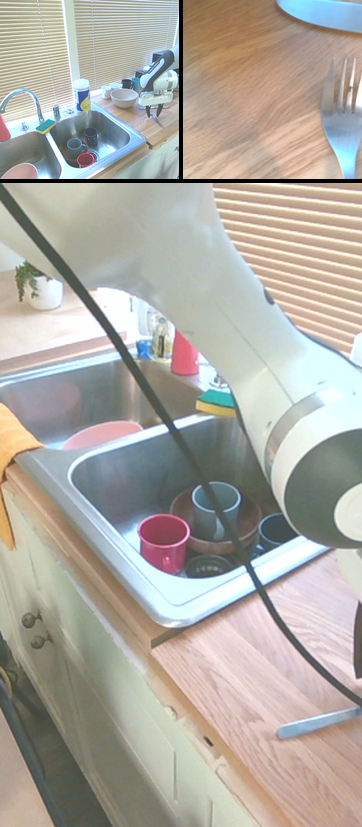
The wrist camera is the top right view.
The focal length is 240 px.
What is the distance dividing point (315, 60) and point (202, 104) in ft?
0.26

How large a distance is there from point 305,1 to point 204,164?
0.406 ft

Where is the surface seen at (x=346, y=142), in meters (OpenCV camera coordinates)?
(0.047, 0.034, 0.151)

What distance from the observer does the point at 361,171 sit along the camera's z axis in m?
0.15

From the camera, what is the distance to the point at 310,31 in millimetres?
158

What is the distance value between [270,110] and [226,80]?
36 mm

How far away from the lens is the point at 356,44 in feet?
0.51

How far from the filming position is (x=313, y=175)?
0.15 metres

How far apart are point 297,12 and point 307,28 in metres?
0.01

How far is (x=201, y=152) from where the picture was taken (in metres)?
0.16

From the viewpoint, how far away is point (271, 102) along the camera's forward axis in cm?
15.9

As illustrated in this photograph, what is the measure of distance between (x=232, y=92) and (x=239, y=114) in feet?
0.05

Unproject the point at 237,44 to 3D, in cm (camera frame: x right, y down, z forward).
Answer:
(-2.4, -3.0, 16.2)

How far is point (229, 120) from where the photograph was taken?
6.18 inches

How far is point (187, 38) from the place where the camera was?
0.16 metres

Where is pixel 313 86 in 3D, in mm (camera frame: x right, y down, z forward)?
(27, -2, 156)

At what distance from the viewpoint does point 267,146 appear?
0.510 ft

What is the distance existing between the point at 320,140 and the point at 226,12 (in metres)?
0.10
